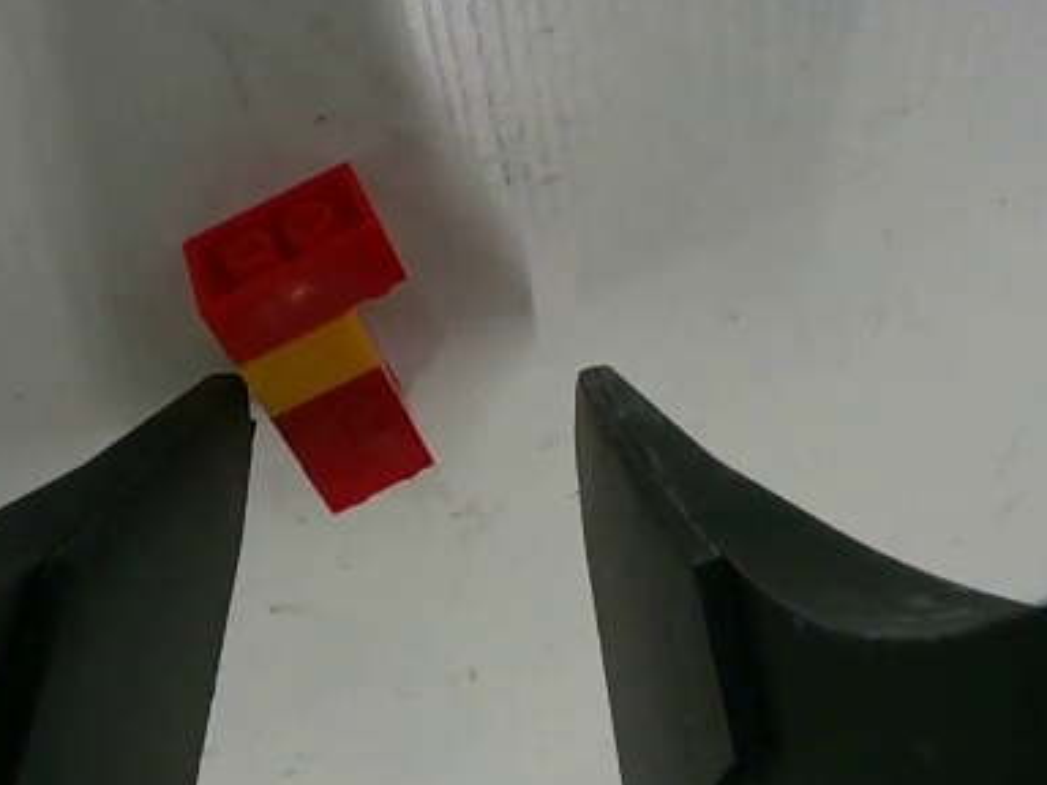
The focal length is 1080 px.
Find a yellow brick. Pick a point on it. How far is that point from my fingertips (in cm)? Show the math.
Where the fingertips would meet: pixel (411, 398), depth: about 14.9 cm
Yellow brick: pixel (331, 352), depth: about 13.4 cm
Ahead = object depth - fingertip depth = 13.4 - 14.9 = -1.5 cm
Right of the fingertips: about -1.0 cm
Down from the fingertips: about -0.7 cm
Total distance = sqrt(ahead^2 + right^2 + down^2) = sqrt((-1.5)^2 + (-1.0)^2 + (-0.7)^2) = 1.9 cm
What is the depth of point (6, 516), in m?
0.10
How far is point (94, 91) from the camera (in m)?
0.12
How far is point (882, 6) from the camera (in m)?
0.15
